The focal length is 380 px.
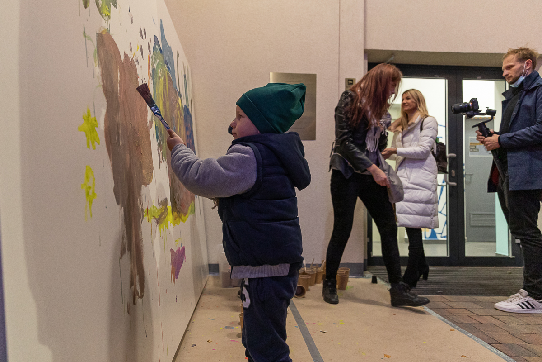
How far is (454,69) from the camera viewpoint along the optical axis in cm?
394

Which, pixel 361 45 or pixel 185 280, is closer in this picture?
pixel 185 280

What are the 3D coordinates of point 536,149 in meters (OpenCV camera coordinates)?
(1.64, -0.20, 2.32)

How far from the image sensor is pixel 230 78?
3.37 m

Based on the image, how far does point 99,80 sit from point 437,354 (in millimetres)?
1729

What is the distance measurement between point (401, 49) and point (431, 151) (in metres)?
1.19

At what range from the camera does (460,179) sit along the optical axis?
12.9 ft

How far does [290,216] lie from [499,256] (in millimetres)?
3685

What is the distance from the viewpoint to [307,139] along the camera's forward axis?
343 cm

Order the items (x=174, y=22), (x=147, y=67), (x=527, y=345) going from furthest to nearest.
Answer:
(x=174, y=22) > (x=527, y=345) > (x=147, y=67)

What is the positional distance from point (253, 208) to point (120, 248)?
0.38 meters

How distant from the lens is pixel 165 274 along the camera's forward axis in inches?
59.3

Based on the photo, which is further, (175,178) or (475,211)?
(475,211)

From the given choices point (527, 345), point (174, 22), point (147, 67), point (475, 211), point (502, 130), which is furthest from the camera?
point (475, 211)

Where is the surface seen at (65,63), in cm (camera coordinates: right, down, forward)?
(-42, -24, 77)

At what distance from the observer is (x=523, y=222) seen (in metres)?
2.33

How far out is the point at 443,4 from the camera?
3.55m

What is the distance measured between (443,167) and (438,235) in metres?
1.24

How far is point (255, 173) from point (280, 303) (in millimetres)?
405

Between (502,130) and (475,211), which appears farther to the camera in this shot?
(475,211)

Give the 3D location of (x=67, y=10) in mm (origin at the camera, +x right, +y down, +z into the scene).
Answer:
(-430, -359, 796)

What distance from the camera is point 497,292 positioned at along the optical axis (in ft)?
9.32

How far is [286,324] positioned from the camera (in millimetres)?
2074
